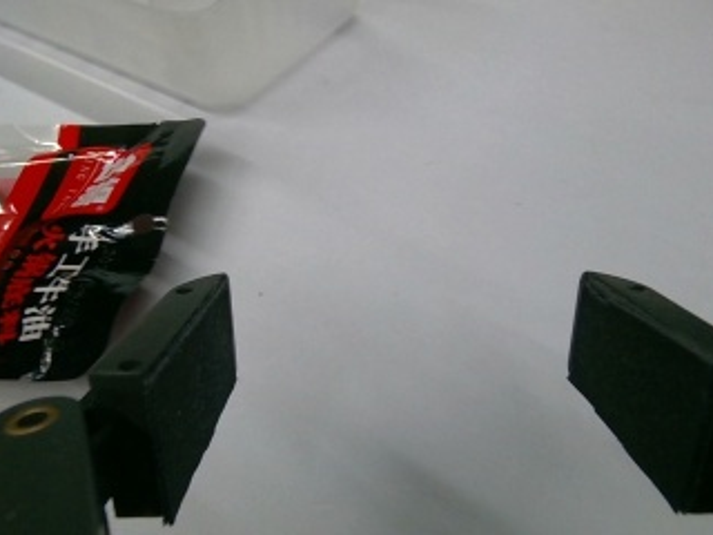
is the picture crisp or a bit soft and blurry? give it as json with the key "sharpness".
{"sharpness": "a bit soft and blurry"}
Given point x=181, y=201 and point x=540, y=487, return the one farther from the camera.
point x=181, y=201
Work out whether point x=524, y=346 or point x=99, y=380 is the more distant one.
point x=524, y=346
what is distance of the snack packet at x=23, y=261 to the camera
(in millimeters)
169 millimeters
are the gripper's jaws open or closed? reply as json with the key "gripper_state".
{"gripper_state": "open"}
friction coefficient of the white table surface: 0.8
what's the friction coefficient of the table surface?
the table surface has a friction coefficient of 0.8.
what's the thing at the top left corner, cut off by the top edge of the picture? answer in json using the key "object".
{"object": "translucent plastic container"}
